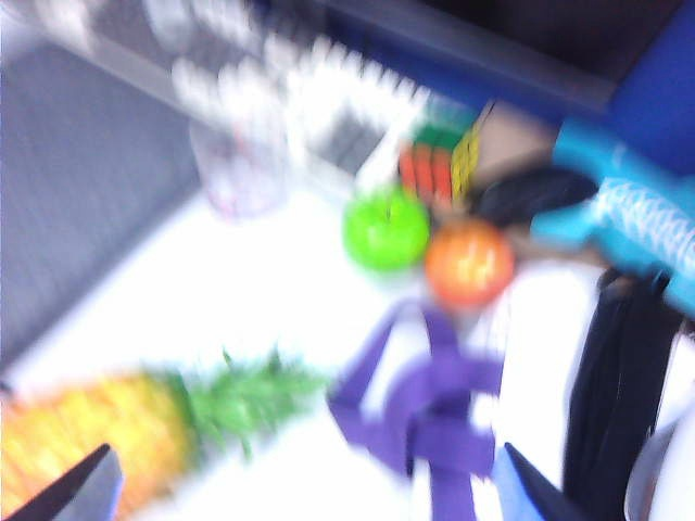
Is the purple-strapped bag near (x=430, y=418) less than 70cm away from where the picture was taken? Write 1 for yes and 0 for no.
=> 1
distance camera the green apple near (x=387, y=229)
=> About 41.5cm
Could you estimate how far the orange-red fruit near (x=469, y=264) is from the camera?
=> About 40.5cm
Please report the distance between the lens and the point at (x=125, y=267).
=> About 43.2cm
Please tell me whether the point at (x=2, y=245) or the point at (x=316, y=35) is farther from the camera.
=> The point at (x=316, y=35)
